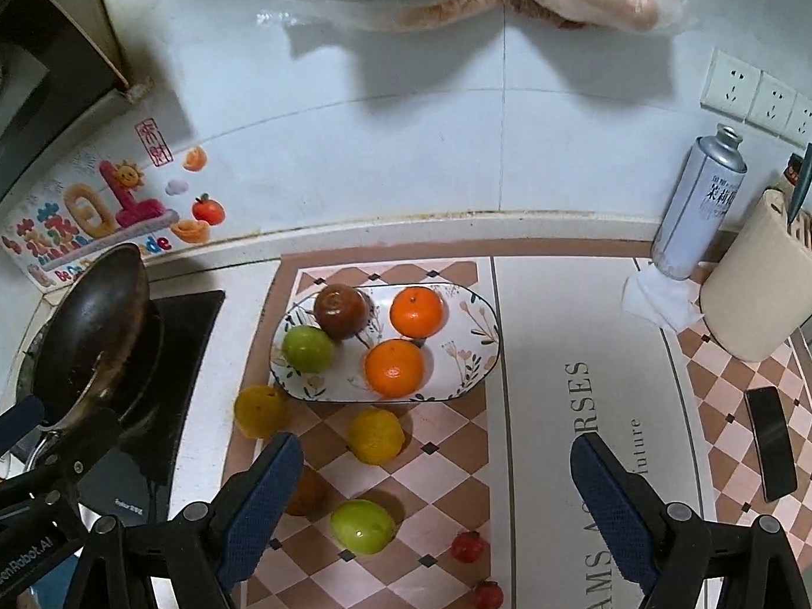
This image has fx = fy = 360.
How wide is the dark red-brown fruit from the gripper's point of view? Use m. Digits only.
0.068
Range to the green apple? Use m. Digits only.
0.382
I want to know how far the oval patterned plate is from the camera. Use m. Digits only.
0.409
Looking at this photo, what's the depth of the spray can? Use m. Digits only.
0.349
